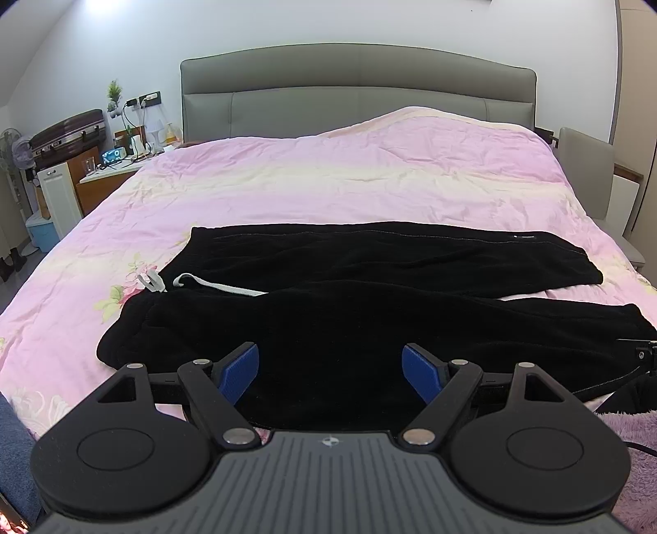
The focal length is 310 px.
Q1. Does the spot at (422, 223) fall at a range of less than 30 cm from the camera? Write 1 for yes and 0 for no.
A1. 0

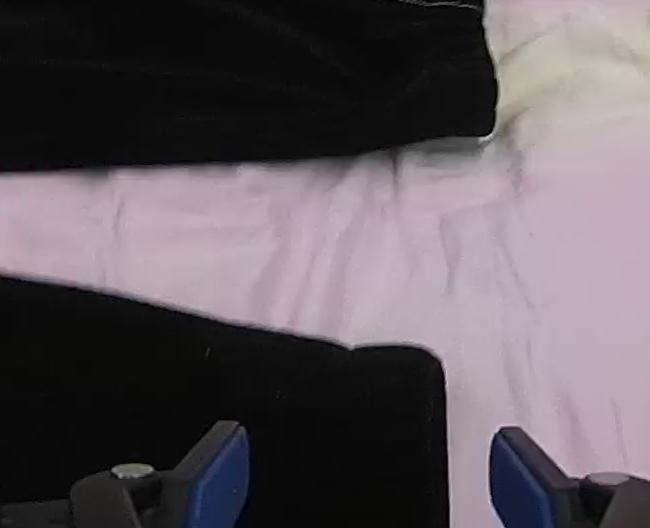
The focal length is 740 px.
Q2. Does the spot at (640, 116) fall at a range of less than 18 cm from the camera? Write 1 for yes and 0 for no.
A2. 0

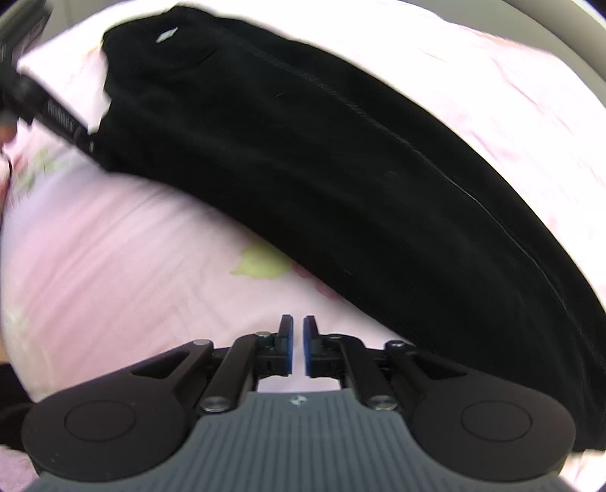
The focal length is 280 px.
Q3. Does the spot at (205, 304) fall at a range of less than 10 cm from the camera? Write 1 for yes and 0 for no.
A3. 0

